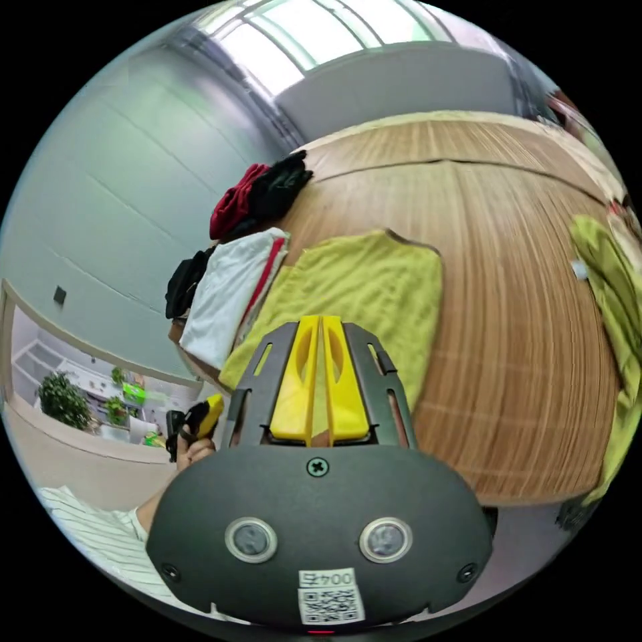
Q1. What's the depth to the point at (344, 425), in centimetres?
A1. about 6 centimetres

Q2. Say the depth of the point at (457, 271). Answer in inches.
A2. about 10 inches

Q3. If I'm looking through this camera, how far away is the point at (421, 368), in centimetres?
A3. about 23 centimetres

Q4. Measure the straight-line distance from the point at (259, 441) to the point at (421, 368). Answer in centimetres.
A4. about 24 centimetres

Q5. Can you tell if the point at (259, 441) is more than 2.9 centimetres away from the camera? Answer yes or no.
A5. yes

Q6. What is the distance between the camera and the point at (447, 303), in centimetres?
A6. about 26 centimetres

